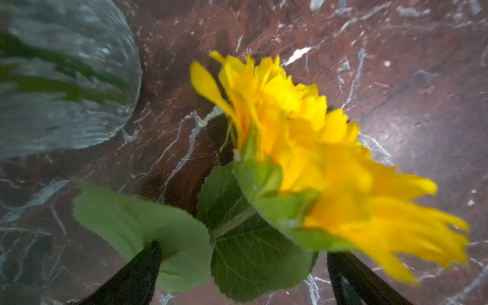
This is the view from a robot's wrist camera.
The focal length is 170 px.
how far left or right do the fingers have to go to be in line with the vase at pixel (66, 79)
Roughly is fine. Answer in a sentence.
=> To be in line with the vase at pixel (66, 79), the fingertips should slide 6 cm to the left.
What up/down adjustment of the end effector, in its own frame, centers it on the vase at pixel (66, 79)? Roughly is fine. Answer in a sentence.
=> In the eye-in-hand camera, the up/down gap between the gripper's aim and the vase at pixel (66, 79) is 8 cm up.
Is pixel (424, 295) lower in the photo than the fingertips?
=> Yes.
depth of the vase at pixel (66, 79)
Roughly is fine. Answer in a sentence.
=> From where the picture was taken, the vase at pixel (66, 79) is about 6 cm away.
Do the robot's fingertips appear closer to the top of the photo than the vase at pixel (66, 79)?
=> No.
